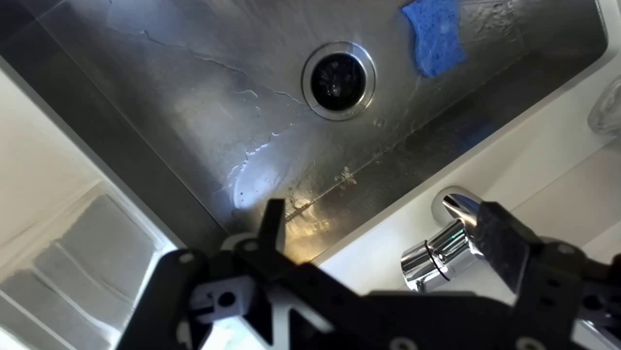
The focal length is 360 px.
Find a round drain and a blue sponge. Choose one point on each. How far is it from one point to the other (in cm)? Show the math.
Round drain: pixel (339, 71), depth ≈ 53.9 cm
Blue sponge: pixel (432, 15), depth ≈ 51.4 cm
Offset across the image ≈ 15.0 cm
Depth offset = 53.9 - 51.4 = 2.5 cm
Distance = √(offset across the image² + depth offset²) = √(15.0² + 2.5²) = 15.2 cm
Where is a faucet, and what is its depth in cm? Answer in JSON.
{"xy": [434, 261], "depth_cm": 36.9}
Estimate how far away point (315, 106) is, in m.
0.547
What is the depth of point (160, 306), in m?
0.088
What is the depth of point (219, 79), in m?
0.509
